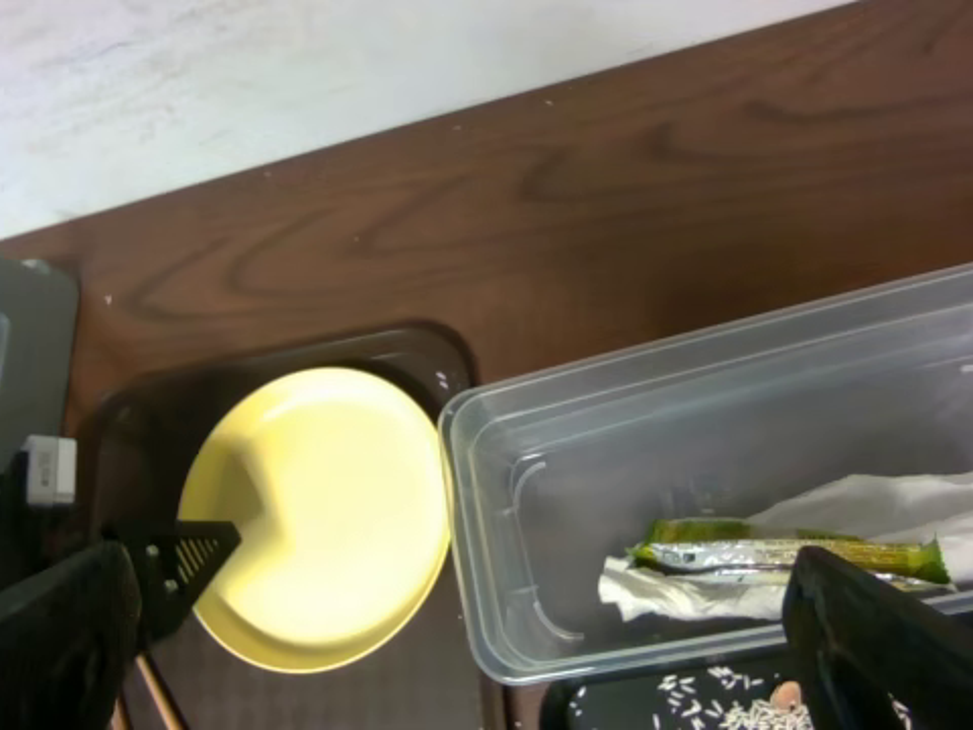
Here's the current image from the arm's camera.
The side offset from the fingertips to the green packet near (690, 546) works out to 0.118 meters right.
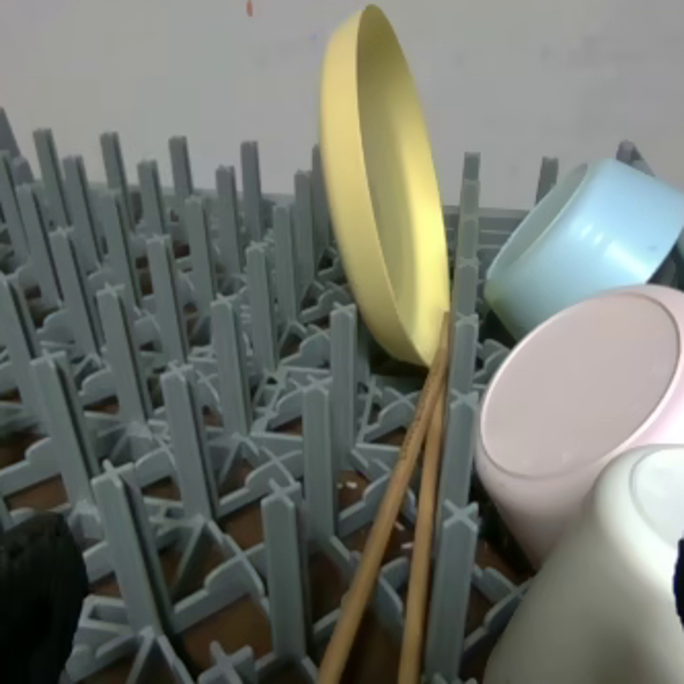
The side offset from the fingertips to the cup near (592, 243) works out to 0.103 meters right.
